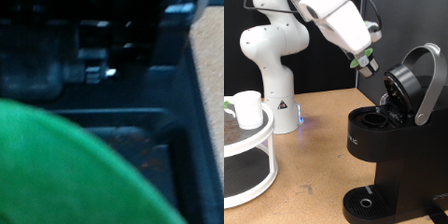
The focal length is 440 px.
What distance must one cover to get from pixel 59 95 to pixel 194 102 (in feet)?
0.149

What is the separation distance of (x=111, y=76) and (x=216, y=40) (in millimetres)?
391

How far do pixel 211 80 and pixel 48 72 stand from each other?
0.371 metres

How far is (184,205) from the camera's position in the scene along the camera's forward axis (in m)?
0.138

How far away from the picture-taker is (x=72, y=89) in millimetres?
147

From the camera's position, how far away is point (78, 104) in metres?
0.145

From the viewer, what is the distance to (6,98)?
142 mm

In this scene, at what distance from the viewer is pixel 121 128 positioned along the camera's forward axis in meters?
0.152

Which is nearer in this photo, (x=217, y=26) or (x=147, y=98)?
(x=147, y=98)

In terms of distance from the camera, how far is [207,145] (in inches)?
5.55

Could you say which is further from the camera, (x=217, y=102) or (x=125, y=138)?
(x=217, y=102)

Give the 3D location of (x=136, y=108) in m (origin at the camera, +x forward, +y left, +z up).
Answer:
(0.146, -0.008, 0.001)

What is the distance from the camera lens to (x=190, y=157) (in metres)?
0.140

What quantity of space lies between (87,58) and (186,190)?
0.175ft

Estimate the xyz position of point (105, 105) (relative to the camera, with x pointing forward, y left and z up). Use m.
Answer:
(0.145, 0.002, 0.002)

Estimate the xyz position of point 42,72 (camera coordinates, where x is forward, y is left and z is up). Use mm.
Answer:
(141, 22, 13)

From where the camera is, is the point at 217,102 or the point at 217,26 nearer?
the point at 217,102

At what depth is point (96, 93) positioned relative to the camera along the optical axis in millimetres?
147

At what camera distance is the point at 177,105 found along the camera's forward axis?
0.148 meters

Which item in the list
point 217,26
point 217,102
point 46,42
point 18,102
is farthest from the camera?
point 217,26

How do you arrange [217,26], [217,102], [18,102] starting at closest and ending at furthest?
1. [18,102]
2. [217,102]
3. [217,26]

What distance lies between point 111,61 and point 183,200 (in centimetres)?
5.4
